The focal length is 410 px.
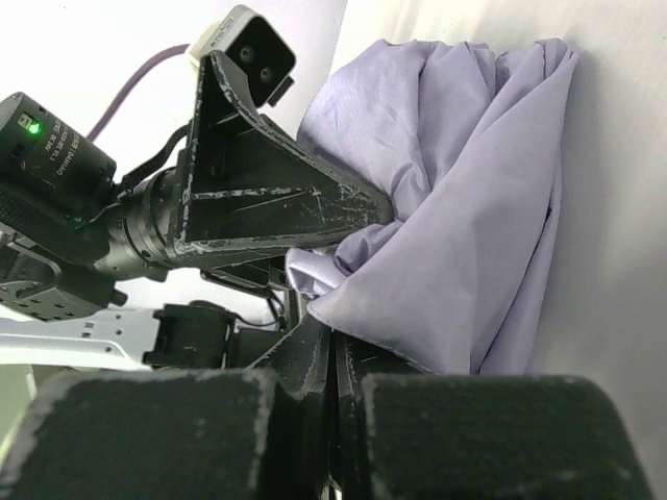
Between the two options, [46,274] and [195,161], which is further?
[46,274]

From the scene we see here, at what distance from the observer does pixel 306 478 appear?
6.1cm

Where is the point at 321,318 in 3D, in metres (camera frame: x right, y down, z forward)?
(-0.004, 0.018, 0.109)

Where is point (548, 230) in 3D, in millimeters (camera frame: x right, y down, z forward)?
(68, -7, 132)

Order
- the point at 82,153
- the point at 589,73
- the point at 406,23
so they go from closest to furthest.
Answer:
the point at 589,73 → the point at 82,153 → the point at 406,23

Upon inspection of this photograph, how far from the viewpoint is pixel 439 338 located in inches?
4.19

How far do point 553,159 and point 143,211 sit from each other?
0.187 meters

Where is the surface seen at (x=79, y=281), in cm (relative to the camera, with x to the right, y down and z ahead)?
(-15.5, 1.8, 24.8)

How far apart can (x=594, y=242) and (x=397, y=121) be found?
3.05 inches

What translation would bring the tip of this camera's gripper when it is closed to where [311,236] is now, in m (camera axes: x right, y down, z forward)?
(-0.008, -0.022, 0.004)

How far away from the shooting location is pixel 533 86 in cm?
13.6

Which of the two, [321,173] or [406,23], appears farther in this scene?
[406,23]

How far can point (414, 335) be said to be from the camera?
0.104 meters

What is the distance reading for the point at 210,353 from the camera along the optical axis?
0.429 metres

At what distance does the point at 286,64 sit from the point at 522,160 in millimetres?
173

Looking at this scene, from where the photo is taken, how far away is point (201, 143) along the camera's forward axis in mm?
167

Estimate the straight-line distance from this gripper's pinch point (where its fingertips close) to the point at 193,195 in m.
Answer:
0.068

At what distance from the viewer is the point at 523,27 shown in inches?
6.99

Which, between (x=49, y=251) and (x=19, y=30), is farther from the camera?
(x=19, y=30)

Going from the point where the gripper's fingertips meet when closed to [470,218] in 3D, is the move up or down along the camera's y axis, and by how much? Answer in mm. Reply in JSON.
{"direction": "up", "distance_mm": 26}

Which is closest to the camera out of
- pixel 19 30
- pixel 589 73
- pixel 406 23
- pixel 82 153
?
pixel 589 73

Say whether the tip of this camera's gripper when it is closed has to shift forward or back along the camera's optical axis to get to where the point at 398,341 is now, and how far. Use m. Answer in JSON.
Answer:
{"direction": "back", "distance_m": 0.047}

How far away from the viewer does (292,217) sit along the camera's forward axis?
0.519 feet

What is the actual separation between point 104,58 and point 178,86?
9.4 cm

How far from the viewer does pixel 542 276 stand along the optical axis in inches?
5.10

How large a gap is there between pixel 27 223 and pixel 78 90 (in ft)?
1.519

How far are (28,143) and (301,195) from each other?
127 millimetres
